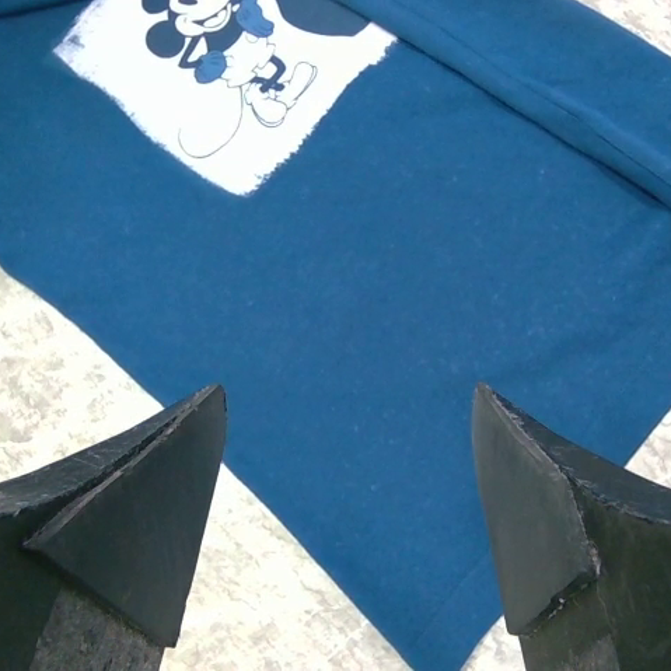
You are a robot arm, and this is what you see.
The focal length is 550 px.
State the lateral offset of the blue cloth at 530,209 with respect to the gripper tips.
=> Right: 9.9 centimeters
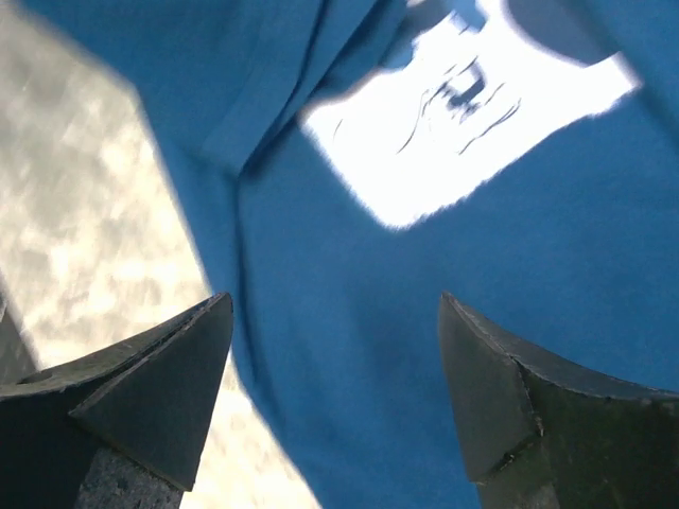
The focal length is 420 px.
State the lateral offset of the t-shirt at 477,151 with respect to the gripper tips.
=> Right: 7.2 centimeters
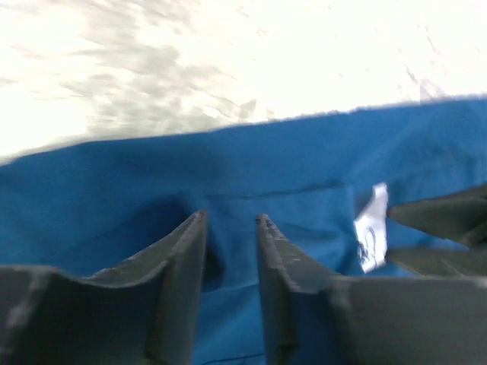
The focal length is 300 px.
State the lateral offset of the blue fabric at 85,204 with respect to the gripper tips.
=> Left: 7.6 centimeters
